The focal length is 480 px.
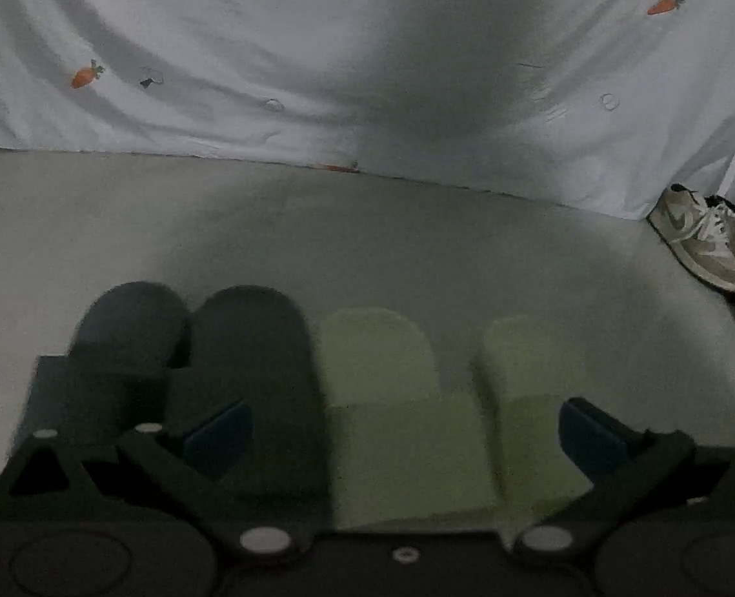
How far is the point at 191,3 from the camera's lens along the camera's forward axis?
0.57 metres

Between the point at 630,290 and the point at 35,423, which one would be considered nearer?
the point at 35,423

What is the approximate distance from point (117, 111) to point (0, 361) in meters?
0.50

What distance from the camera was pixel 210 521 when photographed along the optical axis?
6.5 cm

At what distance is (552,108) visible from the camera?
68.5 centimetres

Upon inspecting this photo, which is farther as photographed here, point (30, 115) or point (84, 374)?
point (30, 115)

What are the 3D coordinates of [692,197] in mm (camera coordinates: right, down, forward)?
(537, -167, 660)

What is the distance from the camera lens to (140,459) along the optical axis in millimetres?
82

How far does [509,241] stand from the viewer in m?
0.57

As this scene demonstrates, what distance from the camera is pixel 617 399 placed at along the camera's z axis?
0.39 meters

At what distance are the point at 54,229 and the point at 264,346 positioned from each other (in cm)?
33.4

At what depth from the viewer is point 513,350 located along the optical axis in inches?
16.34

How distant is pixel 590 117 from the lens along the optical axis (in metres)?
0.69

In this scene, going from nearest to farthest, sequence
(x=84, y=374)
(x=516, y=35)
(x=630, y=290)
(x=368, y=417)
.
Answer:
(x=84, y=374), (x=368, y=417), (x=630, y=290), (x=516, y=35)

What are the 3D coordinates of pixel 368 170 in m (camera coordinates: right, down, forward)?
(0.000, -0.191, 0.707)

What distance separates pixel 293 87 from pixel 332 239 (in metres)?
0.30

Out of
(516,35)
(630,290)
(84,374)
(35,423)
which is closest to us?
(35,423)

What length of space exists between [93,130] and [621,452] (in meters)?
0.85

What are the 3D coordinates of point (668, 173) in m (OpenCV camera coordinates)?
(0.519, -0.215, 0.704)

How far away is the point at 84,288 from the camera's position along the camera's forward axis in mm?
409

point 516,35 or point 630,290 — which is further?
point 516,35

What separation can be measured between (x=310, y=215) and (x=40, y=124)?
570mm

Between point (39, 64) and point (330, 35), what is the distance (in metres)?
0.51
